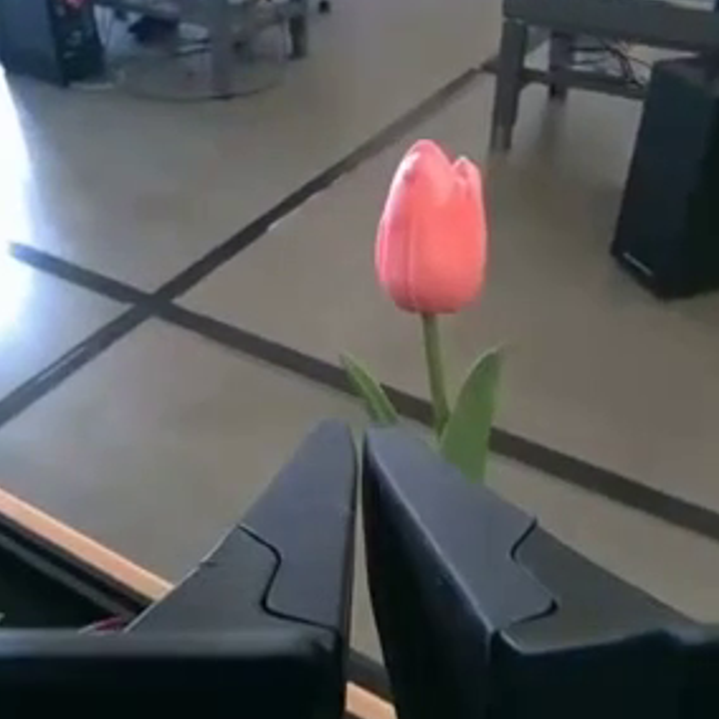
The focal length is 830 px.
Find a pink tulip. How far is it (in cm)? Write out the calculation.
Pixel: (431, 229)
Endpoints: (381, 226), (484, 226)
Apparent size = 484 - 381 = 103 px
True size ≈ 2.9 cm
Distance from the camera = focal length · true size / apparent size = 830 · 2.9 / 103 = 23.4 cm
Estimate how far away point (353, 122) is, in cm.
309.4
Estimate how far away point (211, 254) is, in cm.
237.5
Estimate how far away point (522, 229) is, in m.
2.451
